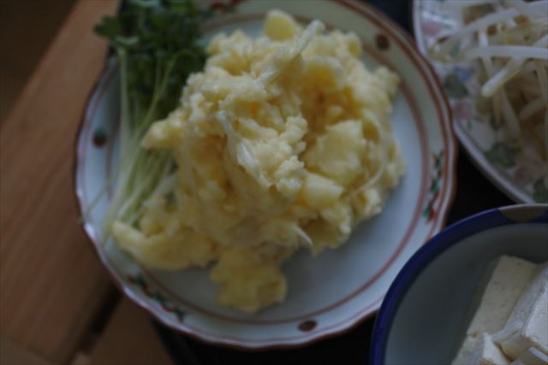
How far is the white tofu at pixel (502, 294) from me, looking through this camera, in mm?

approx. 375 mm

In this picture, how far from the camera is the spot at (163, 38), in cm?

approx. 46.2 cm

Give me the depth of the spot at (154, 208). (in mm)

approx. 443 mm

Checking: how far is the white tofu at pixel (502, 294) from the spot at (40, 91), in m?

approx. 0.284 m

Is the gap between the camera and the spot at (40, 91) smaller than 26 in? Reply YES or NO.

YES

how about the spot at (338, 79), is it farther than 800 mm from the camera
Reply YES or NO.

NO

